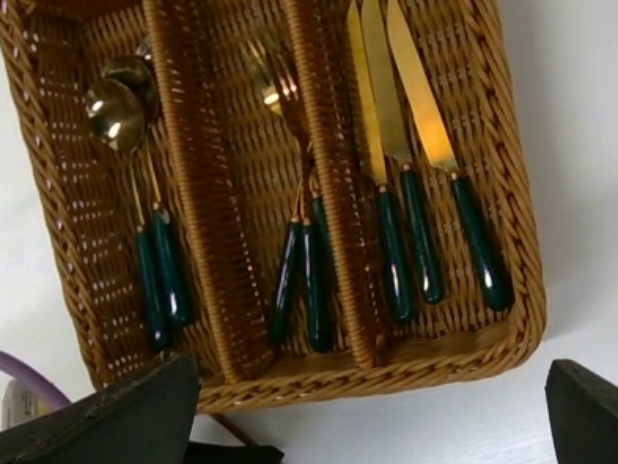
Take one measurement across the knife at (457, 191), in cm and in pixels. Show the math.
Real size ≈ 18.7 cm
Edges: (386, 14), (505, 309)
Size in the image = sqrt((505 - 386)^2 + (309 - 14)^2) = 318 px
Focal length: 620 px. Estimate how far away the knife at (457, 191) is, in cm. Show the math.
Depth = focal length * real size / size in the image = 620 * 18.7 / 318 = 36.5 cm
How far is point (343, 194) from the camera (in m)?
0.36
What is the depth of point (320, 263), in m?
0.39
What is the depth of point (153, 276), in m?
0.42
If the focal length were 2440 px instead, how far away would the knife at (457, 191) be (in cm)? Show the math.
Depth = focal length * real size / size in the image = 2440 * 18.7 / 318 = 143.5 cm
